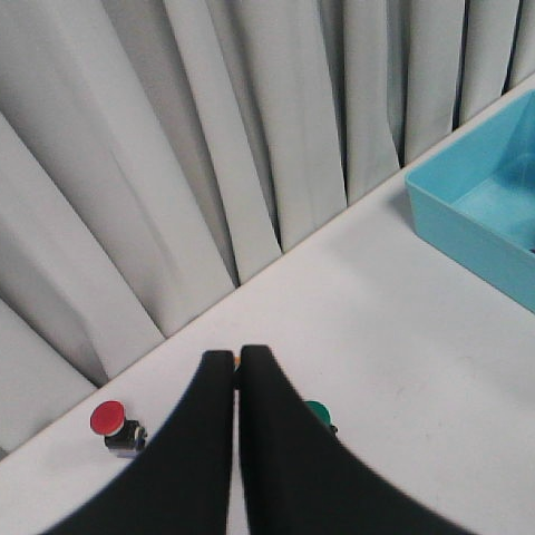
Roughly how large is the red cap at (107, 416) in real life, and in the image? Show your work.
Physical size ~ 3.4 cm
Endpoints: (107, 401), (107, 435)
Size in pixels = 435 - 401 = 34 px
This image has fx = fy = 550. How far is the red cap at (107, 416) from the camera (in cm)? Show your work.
Distance from the camera = focal length * physical size / size in pixels = 550 * 3.4 / 34 = 55.0 cm
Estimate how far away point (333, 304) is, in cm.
69.7
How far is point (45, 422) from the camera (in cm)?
67.7
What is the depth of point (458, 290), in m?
0.666
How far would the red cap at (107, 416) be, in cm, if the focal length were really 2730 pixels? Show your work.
Distance from the camera = focal length * physical size / size in pixels = 2730 * 3.4 / 34 = 273.0 cm
